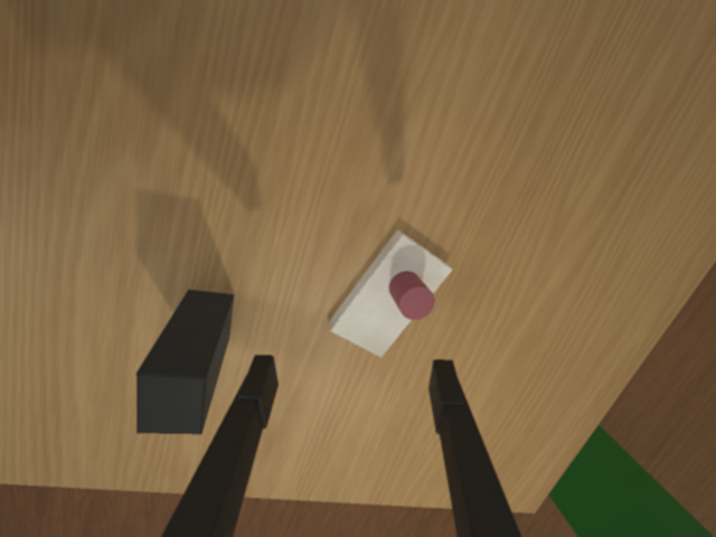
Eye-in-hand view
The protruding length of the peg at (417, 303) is 2.2 cm.
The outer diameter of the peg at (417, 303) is 2.0 cm.
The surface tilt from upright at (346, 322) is 89 degrees.
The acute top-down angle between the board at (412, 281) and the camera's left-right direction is 54 degrees.
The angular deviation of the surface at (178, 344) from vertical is 0 degrees.
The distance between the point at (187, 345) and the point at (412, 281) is 11.3 cm.
